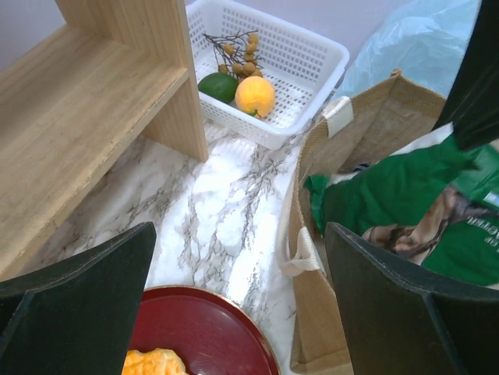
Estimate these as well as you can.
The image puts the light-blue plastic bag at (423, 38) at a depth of 17 in.
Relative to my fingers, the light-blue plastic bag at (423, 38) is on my right.
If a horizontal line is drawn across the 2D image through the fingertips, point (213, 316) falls below it.
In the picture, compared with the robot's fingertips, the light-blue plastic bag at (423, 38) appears higher.
